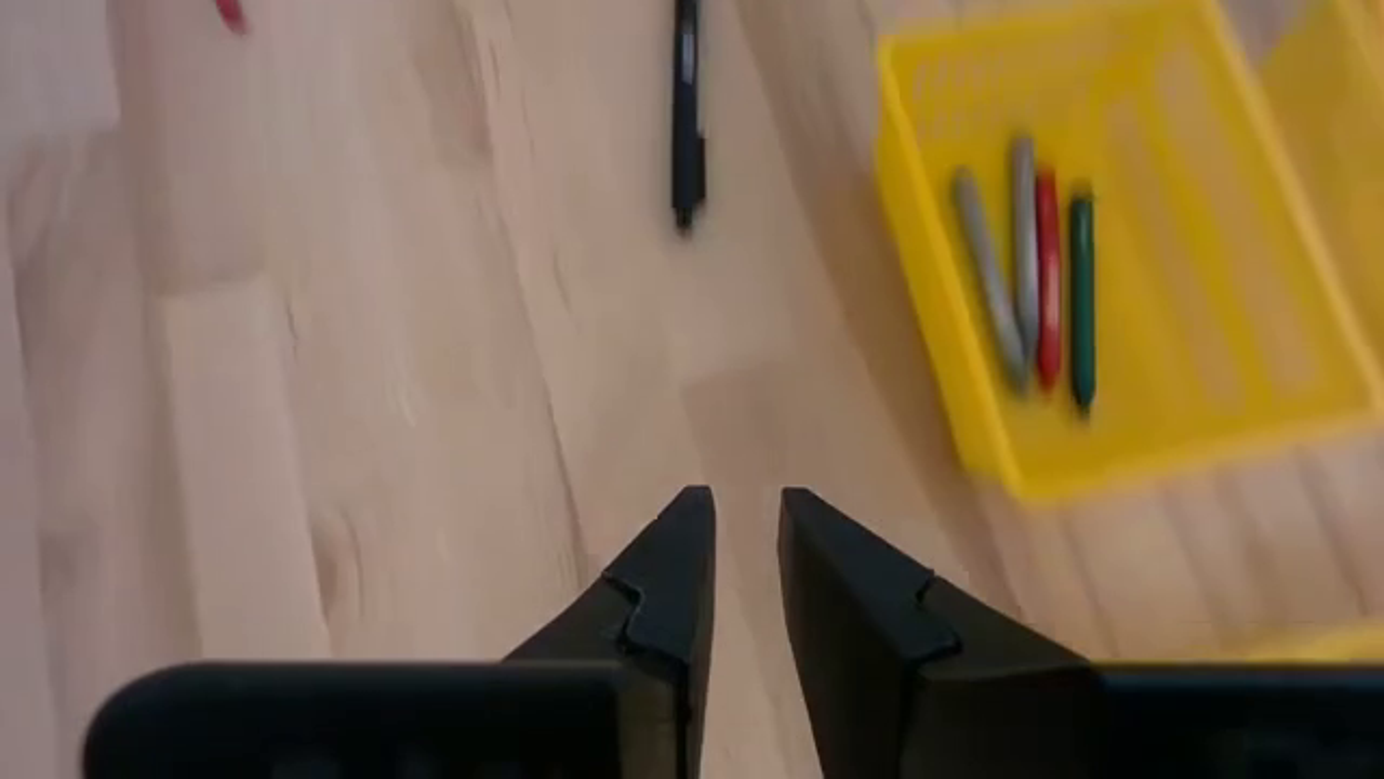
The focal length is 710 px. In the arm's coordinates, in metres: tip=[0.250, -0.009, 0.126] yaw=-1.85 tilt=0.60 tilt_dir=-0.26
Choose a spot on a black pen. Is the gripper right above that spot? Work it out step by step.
Black pen: at (688, 143)
Going straight down, the gripper lands at: (724, 542)
Error right in the image: about -0.013 m
Error up in the image: about 0.149 m
Image right, in the arm's axes = (cos(yaw), sin(yaw)) = (cos(-1.85), sin(-1.85)) = (-0.276, -0.961)
Image up, in the arm's axes = (-sin(yaw), cos(yaw)) = (0.961, -0.276)
Move = error right * image right + error up * image up = -0.013 * (-0.276, -0.961) + 0.149 * (0.961, -0.276) = (0.147, -0.029) m
New position = tip + move = (0.250, -0.009) + (0.147, -0.029) = (0.397, -0.038) m
Length of the move = sqrt(0.147^2 + (-0.029)^2) = 0.150 m
Lined up (within 0.02 m)? 0.150 >= 0.02, so no
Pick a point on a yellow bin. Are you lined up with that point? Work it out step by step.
Yellow bin: at (1238, 371)
Going straight down, the gripper lands at: (724, 542)
Error right in the image: about 0.172 m
Error up in the image: about 0.056 m
Image right, in the arm's axes = (cos(yaw), sin(yaw)) = (cos(-1.85), sin(-1.85)) = (-0.276, -0.961)
Image up, in the arm's axes = (-sin(yaw), cos(yaw)) = (0.961, -0.276)
Move = error right * image right + error up * image up = 0.172 * (-0.276, -0.961) + 0.056 * (0.961, -0.276) = (0.006, -0.181) m
New position = tip + move = (0.250, -0.009) + (0.006, -0.181) = (0.256, -0.190) m
Length of the move = sqrt(0.006^2 + (-0.181)^2) = 0.181 m
Lined up (within 0.02 m)? 0.181 >= 0.02, so no
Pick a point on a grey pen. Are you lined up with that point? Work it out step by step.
Grey pen: at (963, 185)
Going straight down, the gripper lands at: (724, 542)
Error right in the image: about 0.091 m
Error up in the image: about 0.132 m
Image right, in the arm's axes = (cos(yaw), sin(yaw)) = (cos(-1.85), sin(-1.85)) = (-0.276, -0.961)
Image up, in the arm's axes = (-sin(yaw), cos(yaw)) = (0.961, -0.276)
Move = error right * image right + error up * image up = 0.091 * (-0.276, -0.961) + 0.132 * (0.961, -0.276) = (0.102, -0.124) m
New position = tip + move = (0.250, -0.009) + (0.102, -0.124) = (0.352, -0.133) m
Length of the move = sqrt(0.102^2 + (-0.124)^2) = 0.161 m
Lined up (within 0.02 m)? 0.161 >= 0.02, so no
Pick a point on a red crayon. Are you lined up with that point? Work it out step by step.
Red crayon: at (1045, 182)
Going straight down, the gripper lands at: (724, 542)
Error right in the image: about 0.122 m
Error up in the image: about 0.133 m
Image right, in the arm's axes = (cos(yaw), sin(yaw)) = (cos(-1.85), sin(-1.85)) = (-0.276, -0.961)
Image up, in the arm's axes = (-sin(yaw), cos(yaw)) = (0.961, -0.276)
Move = error right * image right + error up * image up = 0.122 * (-0.276, -0.961) + 0.133 * (0.961, -0.276) = (0.094, -0.154) m
New position = tip + move = (0.250, -0.009) + (0.094, -0.154) = (0.344, -0.163) m
Length of the move = sqrt(0.094^2 + (-0.154)^2) = 0.180 m
Lined up (within 0.02 m)? 0.180 >= 0.02, so no
